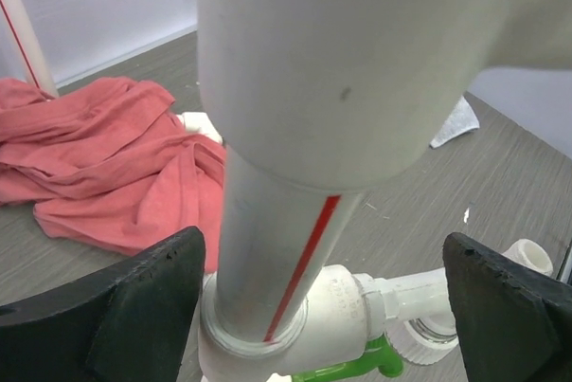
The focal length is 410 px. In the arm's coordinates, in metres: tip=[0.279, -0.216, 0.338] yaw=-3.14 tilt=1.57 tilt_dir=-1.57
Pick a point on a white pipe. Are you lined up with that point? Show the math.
White pipe: pixel (23, 41)
Spot straight below the gripper: below the image
Error right in the image ≈ -0.282 m
Error up in the image ≈ 0.295 m
Image right, in the arm's axes = (cos(yaw), sin(yaw)) = (cos(-3.14), sin(-3.14)) = (-1.000, -0.002)
Image up, in the arm's axes = (-sin(yaw), cos(yaw)) = (0.002, -1.000)
Move = error right × image right + error up × image up = -0.282 × (-1.000, -0.002) + 0.295 × (0.002, -1.000) = (0.283, -0.294) m
Target = tip + move = (0.279, -0.216) + (0.283, -0.294) = (0.562, -0.510) m
Length of the move = √(0.283² + (-0.294)²) = 0.408 m
Lined up (within 0.02 m)? 0.408 ≥ 0.02, so no
